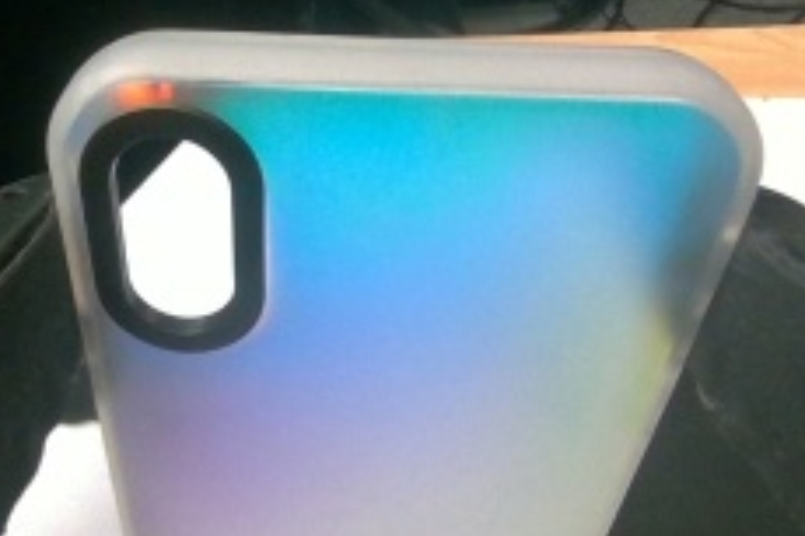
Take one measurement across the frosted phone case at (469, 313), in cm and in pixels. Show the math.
True size ~ 6.7 cm
Edge pixels: (82, 313), (701, 313)
Apparent size = 701 - 82 = 619 px
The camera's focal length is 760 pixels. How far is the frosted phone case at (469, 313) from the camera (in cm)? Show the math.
Depth = focal length * true size / apparent size = 760 * 6.7 / 619 = 8.2 cm
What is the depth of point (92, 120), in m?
0.072
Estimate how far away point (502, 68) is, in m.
0.070
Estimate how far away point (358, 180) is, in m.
0.073
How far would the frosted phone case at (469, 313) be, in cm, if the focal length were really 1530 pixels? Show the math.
Depth = focal length * true size / apparent size = 1530 * 6.7 / 619 = 16.6 cm
